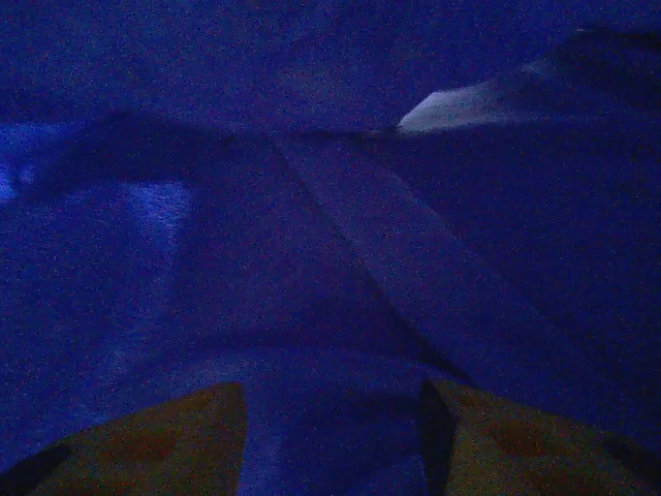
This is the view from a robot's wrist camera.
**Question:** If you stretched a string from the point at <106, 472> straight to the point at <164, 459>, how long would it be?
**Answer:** 0.8 cm

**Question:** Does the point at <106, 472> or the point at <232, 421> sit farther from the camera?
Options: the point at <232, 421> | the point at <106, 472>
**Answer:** the point at <232, 421>

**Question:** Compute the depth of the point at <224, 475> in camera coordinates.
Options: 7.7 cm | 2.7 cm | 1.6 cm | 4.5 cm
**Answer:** 7.7 cm

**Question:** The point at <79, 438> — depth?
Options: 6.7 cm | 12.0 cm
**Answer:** 6.7 cm

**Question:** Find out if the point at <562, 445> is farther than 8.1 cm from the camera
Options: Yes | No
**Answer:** No

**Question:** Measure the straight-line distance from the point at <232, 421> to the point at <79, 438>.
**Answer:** 2.8 cm

